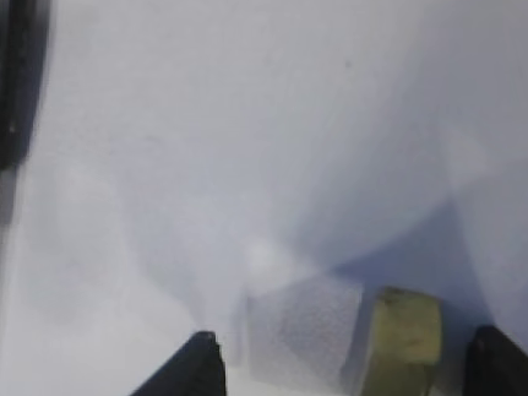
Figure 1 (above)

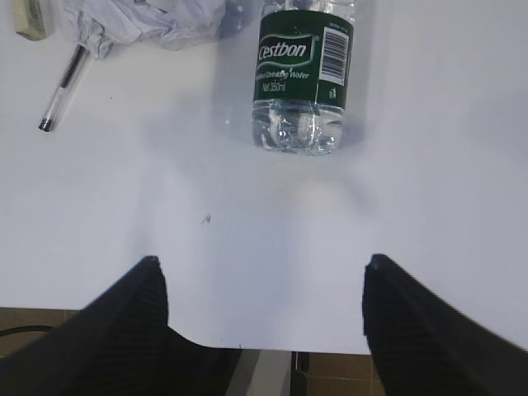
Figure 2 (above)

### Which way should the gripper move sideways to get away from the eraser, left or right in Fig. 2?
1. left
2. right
2. right

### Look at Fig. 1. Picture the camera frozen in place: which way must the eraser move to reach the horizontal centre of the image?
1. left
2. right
1. left

